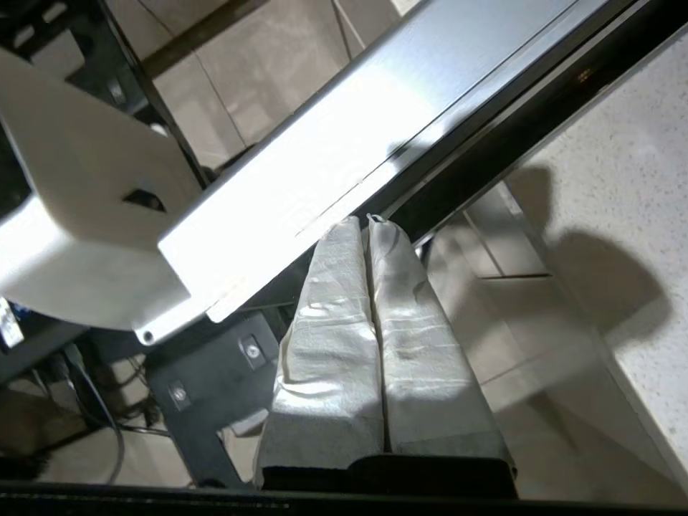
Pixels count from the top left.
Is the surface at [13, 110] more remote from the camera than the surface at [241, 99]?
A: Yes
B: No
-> B
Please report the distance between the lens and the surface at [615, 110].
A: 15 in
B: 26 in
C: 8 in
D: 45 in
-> A
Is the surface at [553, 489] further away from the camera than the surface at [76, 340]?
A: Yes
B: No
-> A
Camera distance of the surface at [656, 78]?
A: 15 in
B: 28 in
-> A
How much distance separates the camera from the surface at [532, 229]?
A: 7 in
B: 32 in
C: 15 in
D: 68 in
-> C
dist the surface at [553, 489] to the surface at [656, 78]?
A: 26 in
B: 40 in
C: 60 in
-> B
